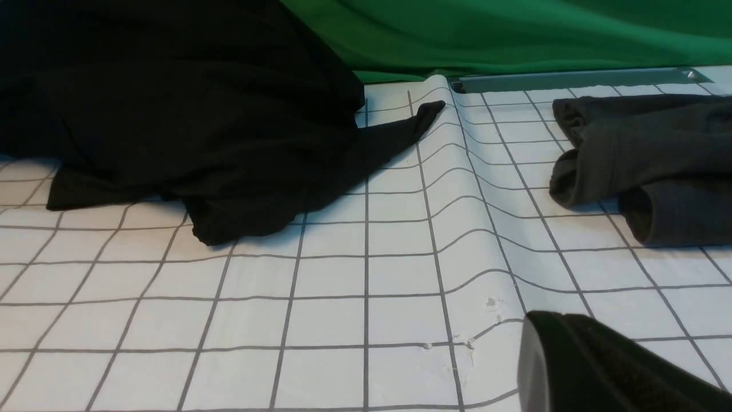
Q1. What is the distance between the camera and the spot located at (457, 189)? Roughly is fine.
A1. 386 mm

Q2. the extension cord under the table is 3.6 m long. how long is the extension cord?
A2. the extension cord is 3.6 m long.

Q3. Is the spot at pixel (14, 327) at less than 240 mm from the camera?
A3. no

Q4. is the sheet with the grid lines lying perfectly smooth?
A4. no, it has a wrinkle running through it.

Q5. Depth estimate for the spot at pixel (693, 269), please. Roughly is fine.
A5. 333 mm

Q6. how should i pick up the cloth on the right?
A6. pinch a fold and lift gently

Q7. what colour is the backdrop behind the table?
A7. green

